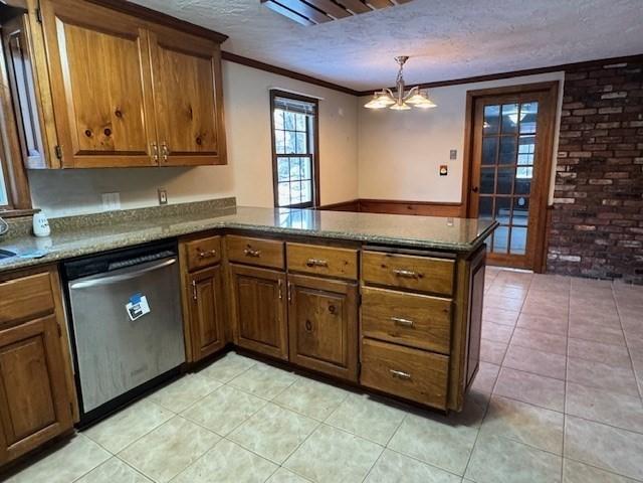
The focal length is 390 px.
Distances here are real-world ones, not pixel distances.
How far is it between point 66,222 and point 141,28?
124 cm

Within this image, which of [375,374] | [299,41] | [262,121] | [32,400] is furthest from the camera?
[262,121]

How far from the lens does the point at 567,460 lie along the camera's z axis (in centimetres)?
172

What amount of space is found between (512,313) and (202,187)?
9.28 feet

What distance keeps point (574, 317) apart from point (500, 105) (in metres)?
2.54

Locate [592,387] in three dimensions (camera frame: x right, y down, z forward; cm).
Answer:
(156, 84, 227)

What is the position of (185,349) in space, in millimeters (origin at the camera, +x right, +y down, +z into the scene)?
(-831, 659, 2398)

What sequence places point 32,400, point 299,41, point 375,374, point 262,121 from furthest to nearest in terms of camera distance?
point 262,121, point 299,41, point 375,374, point 32,400

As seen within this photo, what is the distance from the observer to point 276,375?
2461 millimetres

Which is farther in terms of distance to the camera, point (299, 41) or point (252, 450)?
point (299, 41)

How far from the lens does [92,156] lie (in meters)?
2.17

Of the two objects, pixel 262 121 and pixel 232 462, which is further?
pixel 262 121

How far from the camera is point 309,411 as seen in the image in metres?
2.10

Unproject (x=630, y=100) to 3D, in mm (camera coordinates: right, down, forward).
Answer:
(3026, -1383, 3848)

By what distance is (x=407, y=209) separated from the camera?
5.32 meters

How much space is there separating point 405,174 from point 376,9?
123 inches

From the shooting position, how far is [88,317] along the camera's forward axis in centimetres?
190

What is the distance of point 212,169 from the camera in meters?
3.29

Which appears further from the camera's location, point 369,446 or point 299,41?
point 299,41

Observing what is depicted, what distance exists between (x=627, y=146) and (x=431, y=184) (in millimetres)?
2014

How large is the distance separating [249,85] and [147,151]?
1493 millimetres

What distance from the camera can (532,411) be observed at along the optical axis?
2.07 m

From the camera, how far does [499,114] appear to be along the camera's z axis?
4566 millimetres
